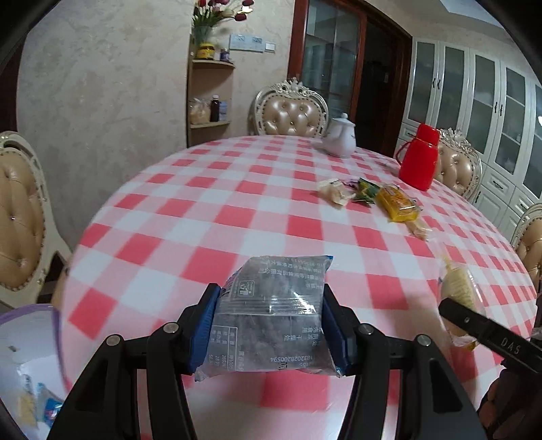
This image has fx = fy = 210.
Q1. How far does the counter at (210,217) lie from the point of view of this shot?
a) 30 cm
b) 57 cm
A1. a

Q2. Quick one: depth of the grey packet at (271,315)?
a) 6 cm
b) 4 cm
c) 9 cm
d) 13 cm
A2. c

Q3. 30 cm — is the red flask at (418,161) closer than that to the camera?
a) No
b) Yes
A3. a

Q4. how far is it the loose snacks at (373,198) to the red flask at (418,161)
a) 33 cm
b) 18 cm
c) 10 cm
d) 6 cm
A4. a

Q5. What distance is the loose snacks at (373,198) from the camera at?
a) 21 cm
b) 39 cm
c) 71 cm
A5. b

